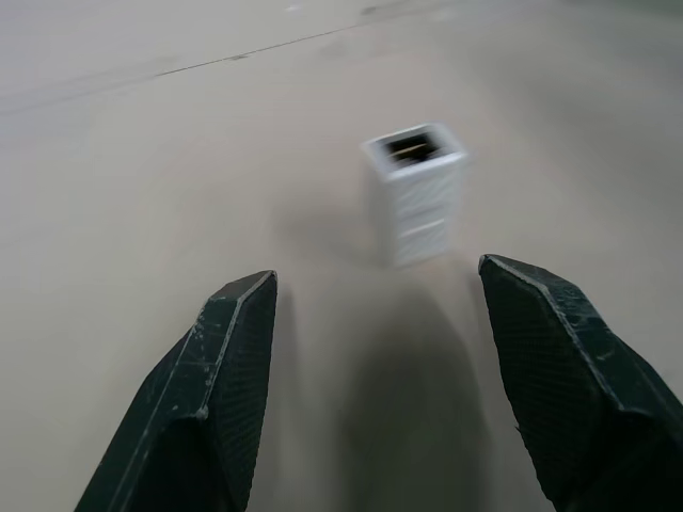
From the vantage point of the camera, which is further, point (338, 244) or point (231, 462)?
point (338, 244)

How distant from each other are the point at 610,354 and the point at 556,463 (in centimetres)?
2.0

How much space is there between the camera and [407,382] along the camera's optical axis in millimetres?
94

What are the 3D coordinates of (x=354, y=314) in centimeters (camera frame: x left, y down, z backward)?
(-0.3, 1.5, -10.9)

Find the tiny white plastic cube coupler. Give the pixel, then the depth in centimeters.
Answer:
(415,192), 9.9 centimeters

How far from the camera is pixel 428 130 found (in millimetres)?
104

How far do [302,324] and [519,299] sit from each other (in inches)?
2.07

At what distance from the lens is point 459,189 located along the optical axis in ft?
0.34

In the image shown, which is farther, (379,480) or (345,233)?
(345,233)

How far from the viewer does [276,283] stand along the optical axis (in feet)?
0.35

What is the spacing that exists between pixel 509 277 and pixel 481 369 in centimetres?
2.3

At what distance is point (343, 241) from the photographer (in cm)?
12.5

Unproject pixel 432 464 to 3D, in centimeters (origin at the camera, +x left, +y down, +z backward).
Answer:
(-1.8, 4.1, -8.2)

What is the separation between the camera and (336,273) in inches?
4.68

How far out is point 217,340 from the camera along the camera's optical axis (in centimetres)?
6.6

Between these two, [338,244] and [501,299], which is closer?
[501,299]

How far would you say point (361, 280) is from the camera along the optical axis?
0.12 metres

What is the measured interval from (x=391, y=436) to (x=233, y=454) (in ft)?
0.12
